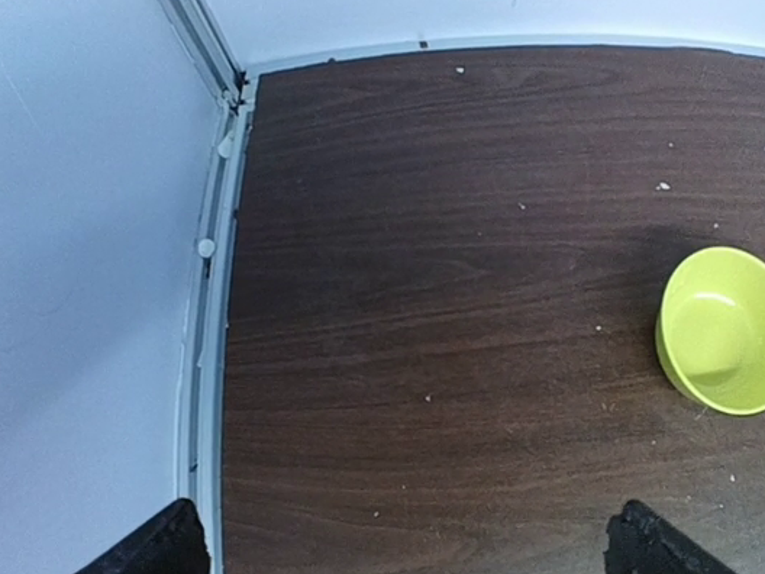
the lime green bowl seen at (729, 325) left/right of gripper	right
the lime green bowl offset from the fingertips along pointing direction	20.0 centimetres
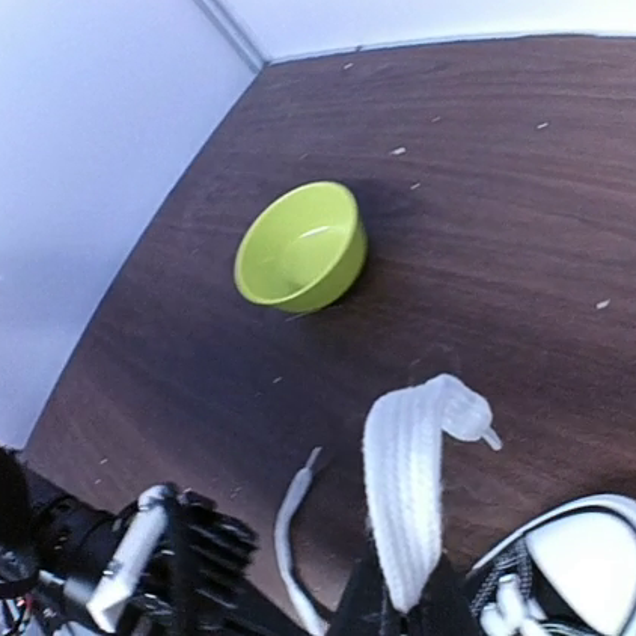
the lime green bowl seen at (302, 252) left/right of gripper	left
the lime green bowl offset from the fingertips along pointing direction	34.7 centimetres
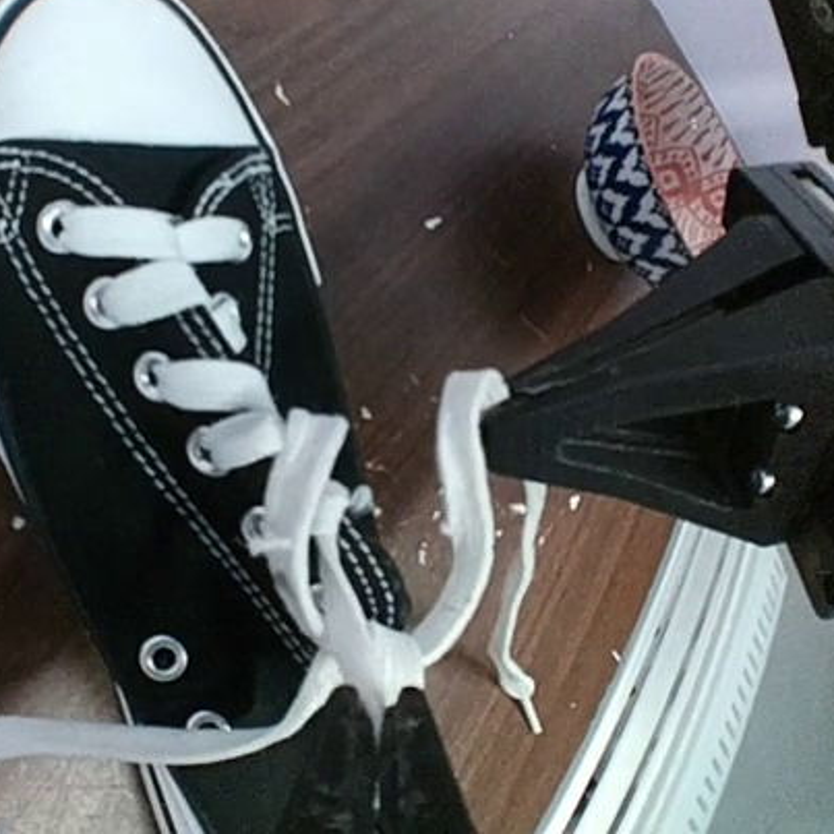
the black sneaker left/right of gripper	left
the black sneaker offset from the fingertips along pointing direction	5.2 centimetres
